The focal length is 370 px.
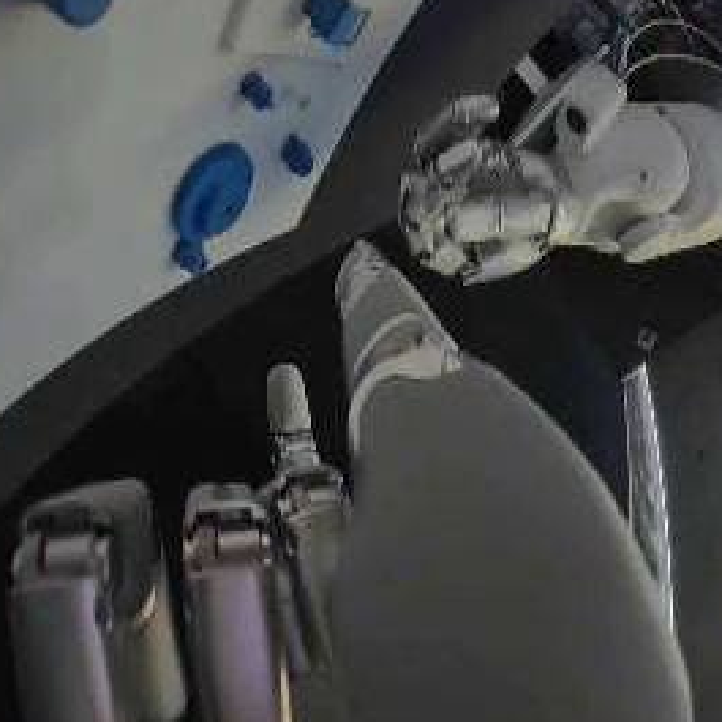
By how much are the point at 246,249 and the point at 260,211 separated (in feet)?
0.141

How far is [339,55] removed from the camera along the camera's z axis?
23.5 cm

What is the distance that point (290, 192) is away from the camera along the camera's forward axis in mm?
341

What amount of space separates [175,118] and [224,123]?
40mm

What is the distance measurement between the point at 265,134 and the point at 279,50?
0.215 ft

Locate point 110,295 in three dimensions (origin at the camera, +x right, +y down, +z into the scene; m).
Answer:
(-0.165, -0.041, 0.216)

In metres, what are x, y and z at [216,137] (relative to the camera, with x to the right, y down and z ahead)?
(-0.088, -0.112, 0.208)

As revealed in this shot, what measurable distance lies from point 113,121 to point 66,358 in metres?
0.141

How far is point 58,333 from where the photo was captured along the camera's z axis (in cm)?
18.9

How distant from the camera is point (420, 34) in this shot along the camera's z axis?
0.942ft

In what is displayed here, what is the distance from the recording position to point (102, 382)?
27.2 centimetres

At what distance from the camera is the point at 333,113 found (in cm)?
29.5

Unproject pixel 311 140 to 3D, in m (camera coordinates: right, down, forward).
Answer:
(-0.043, -0.152, 0.302)

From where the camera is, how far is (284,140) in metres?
0.272

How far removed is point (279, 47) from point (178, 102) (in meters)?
0.061

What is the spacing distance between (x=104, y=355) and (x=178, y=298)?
7.5cm

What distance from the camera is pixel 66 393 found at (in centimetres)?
23.3

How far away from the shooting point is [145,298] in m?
0.255
